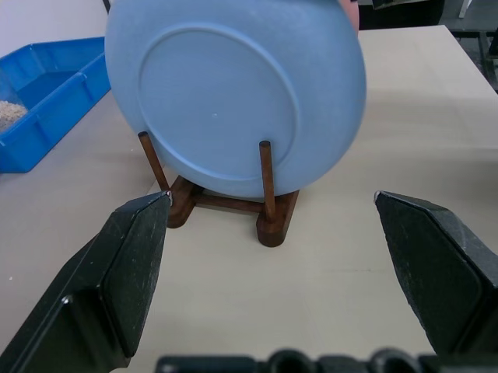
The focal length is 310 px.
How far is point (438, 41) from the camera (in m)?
0.499
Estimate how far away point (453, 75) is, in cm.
41.3
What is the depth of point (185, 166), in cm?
24.7
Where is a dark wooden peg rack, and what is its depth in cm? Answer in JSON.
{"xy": [275, 211], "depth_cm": 25.6}
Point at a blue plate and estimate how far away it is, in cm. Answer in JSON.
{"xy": [219, 77], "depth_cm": 18.6}
